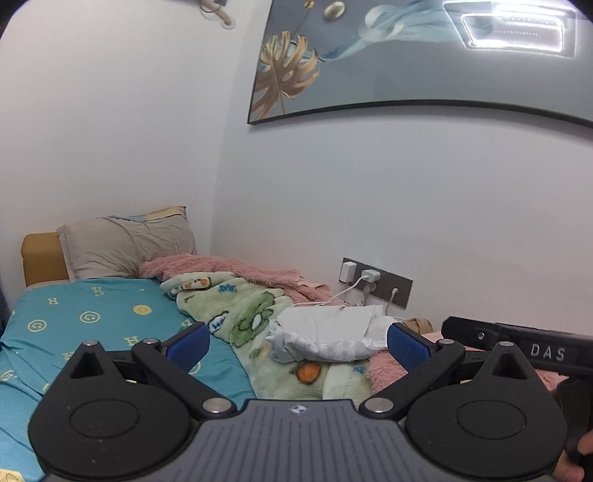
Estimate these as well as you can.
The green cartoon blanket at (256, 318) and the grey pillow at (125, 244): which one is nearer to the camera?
the green cartoon blanket
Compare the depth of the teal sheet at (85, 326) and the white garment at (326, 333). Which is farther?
the teal sheet
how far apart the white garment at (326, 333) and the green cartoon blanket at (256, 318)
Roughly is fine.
279 mm
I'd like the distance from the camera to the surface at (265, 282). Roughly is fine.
934 mm
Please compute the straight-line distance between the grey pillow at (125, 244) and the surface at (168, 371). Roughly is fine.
1315 mm
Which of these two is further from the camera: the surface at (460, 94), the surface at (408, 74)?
the surface at (408, 74)
